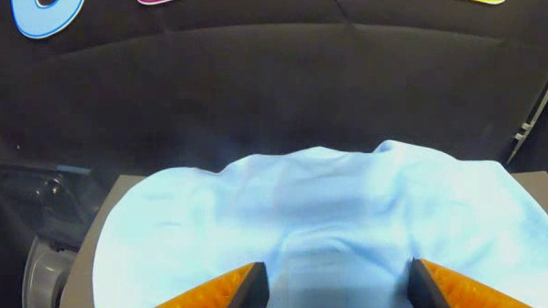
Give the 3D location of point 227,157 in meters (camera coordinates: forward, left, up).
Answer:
(0.649, 0.101, -0.008)

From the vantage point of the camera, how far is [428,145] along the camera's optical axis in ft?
1.926

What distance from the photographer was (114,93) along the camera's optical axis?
1.840 ft

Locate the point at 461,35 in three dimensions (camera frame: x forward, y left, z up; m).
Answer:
(0.404, -0.311, 0.239)

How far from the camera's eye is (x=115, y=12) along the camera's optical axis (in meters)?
0.439

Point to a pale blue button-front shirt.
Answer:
[333,218]

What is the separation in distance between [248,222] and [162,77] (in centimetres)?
46.3

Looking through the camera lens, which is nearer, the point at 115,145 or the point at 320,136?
the point at 320,136

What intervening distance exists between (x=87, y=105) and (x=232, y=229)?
2.023ft

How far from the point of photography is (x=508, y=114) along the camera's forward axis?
507 mm

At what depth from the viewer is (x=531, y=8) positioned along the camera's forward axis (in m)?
0.330

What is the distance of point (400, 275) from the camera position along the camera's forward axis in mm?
125

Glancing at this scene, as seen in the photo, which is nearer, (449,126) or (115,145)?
(449,126)

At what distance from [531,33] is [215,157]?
0.721 metres

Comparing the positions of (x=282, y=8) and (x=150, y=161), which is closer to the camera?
(x=282, y=8)

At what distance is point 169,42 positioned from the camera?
480 mm

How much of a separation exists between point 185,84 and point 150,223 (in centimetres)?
41.6

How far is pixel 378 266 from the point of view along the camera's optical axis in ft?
0.429
